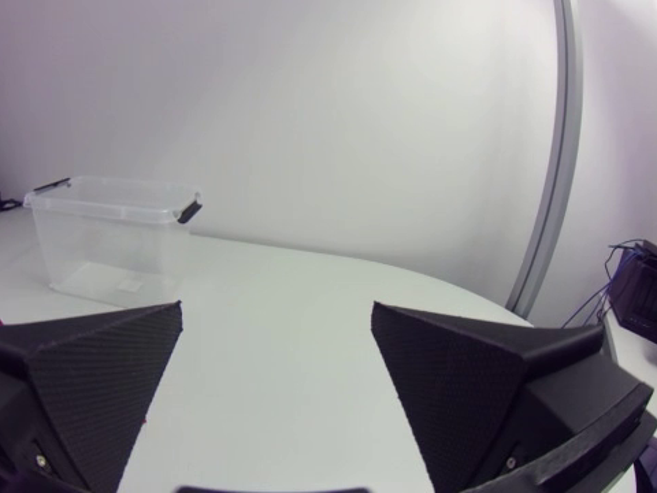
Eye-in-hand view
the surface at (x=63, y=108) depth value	60.2 cm
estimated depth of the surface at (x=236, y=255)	69.5 cm
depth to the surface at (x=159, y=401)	28.1 cm
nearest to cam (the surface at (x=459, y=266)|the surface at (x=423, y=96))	the surface at (x=423, y=96)
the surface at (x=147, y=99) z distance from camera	63.5 cm
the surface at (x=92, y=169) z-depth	68.5 cm
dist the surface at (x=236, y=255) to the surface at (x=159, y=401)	44.5 cm
